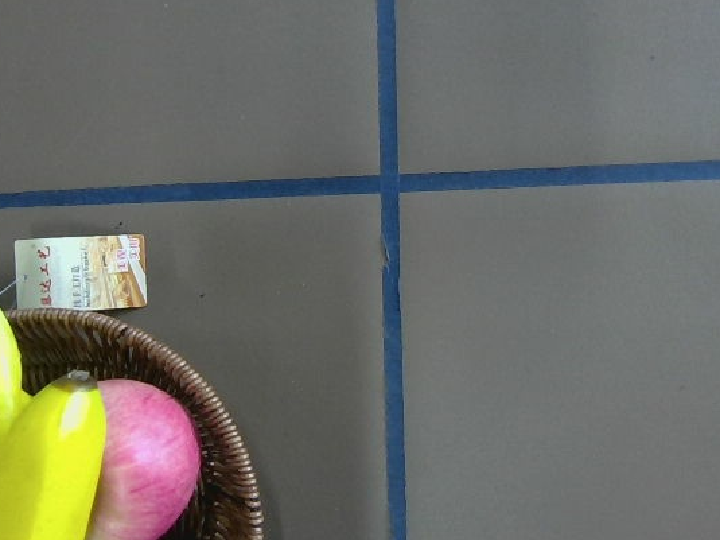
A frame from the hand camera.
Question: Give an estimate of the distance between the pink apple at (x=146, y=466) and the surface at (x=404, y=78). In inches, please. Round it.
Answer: around 9 inches

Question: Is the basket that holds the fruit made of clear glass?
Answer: No, the basket is brown and woven, not clear glass.

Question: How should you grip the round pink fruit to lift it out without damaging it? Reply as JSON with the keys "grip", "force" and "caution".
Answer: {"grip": "close around opposite sides of the round body", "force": "gentle but firm", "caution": "avoid bumping the yellow fruit beside it or the basket rim"}

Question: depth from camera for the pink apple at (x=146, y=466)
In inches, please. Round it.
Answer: around 11 inches

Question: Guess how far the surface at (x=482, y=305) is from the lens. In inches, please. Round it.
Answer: around 14 inches

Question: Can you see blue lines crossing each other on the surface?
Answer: Yes, two blue lines cross each other on the grey surface.

